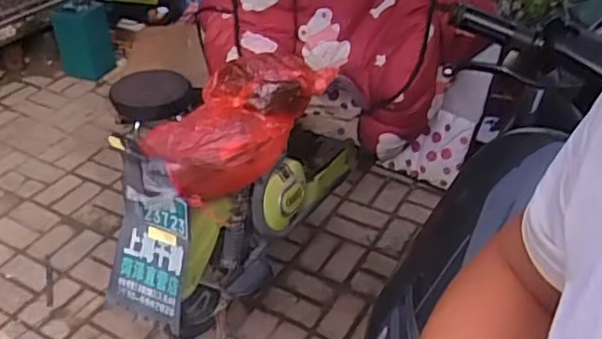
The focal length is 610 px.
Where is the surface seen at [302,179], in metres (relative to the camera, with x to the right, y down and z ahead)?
(0.004, 0.027, 1.680)

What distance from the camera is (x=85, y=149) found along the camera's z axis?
7.664 ft

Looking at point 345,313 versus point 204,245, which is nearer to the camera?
point 204,245

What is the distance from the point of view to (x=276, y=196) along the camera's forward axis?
5.149 feet

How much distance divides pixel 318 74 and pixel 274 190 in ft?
1.02

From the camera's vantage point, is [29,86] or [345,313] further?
[29,86]

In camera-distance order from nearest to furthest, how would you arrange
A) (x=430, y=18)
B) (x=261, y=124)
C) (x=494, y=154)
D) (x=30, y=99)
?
(x=494, y=154) < (x=261, y=124) < (x=430, y=18) < (x=30, y=99)

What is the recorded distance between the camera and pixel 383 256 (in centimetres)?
194.7

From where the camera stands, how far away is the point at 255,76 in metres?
1.45

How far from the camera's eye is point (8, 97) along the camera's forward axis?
262.1 cm

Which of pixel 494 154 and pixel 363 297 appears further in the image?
pixel 363 297

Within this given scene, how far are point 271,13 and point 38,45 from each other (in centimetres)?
141.8

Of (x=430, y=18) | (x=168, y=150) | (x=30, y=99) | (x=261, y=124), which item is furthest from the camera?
(x=30, y=99)

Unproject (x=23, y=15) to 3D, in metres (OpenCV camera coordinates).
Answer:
(-1.172, -0.652, 2.589)

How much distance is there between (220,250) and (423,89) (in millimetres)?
744

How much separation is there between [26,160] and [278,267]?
109.3 cm

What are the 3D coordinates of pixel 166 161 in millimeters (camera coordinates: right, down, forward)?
(-284, -17, 1289)

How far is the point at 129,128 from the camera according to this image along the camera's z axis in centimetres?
246.5

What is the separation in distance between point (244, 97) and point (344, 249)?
725 mm

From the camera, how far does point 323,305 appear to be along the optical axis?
1792 millimetres

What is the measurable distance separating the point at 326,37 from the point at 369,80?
17.6 cm

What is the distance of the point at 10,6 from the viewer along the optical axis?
259.9 cm

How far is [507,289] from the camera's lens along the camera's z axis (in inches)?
18.27
